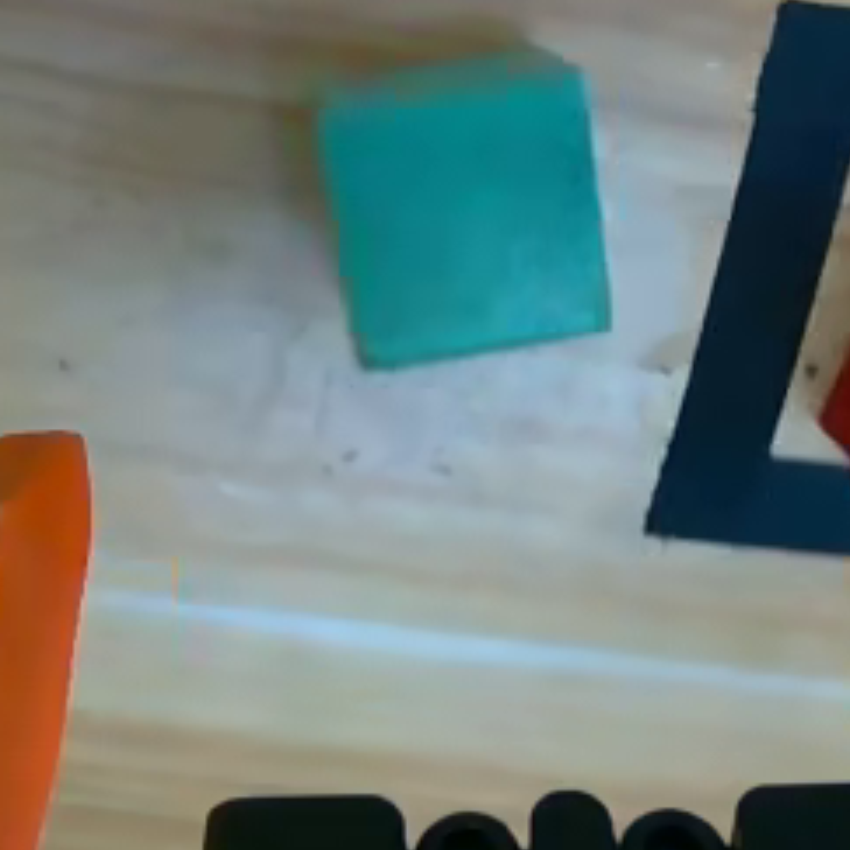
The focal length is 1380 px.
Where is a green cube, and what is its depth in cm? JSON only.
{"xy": [466, 211], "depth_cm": 20.3}
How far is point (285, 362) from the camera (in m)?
0.252
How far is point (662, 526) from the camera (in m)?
0.269
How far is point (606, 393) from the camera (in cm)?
25.8
